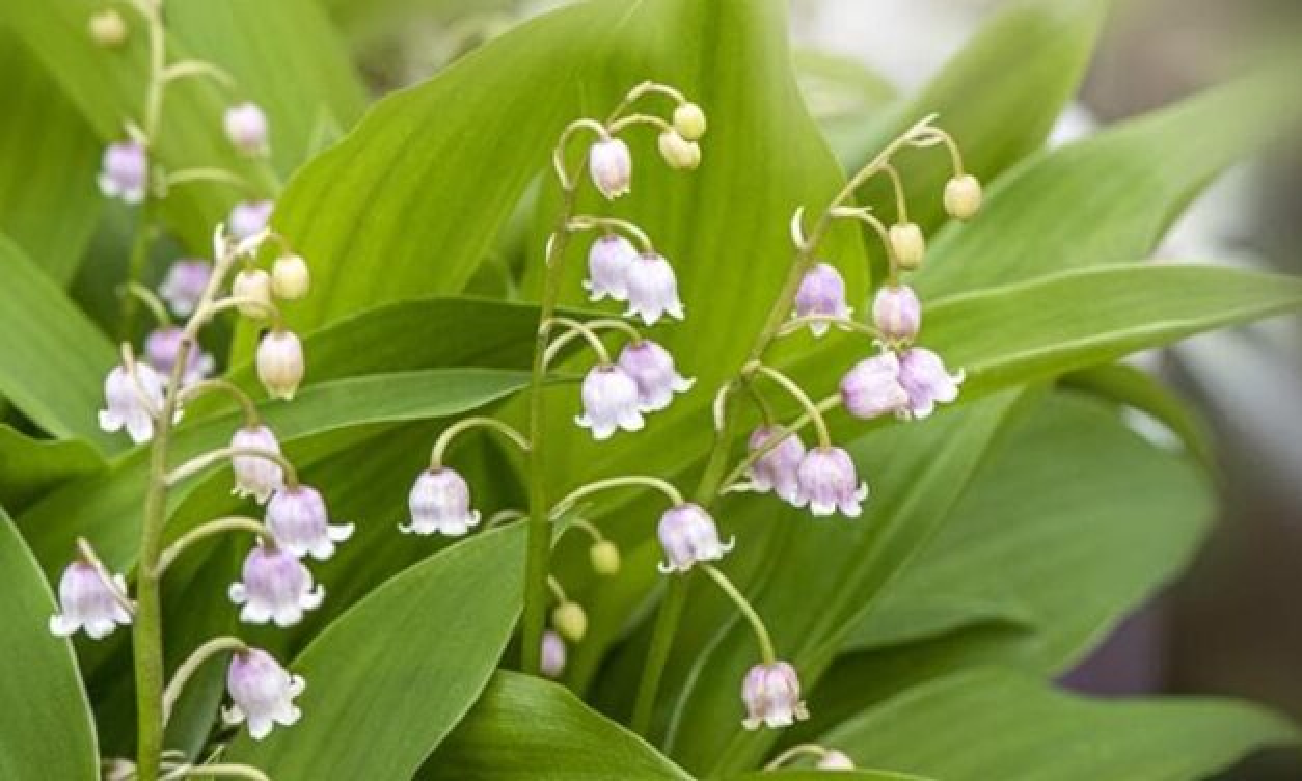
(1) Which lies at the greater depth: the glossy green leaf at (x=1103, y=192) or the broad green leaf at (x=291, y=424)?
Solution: glossy green leaf
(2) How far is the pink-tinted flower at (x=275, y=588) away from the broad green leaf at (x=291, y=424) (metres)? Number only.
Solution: 0.03
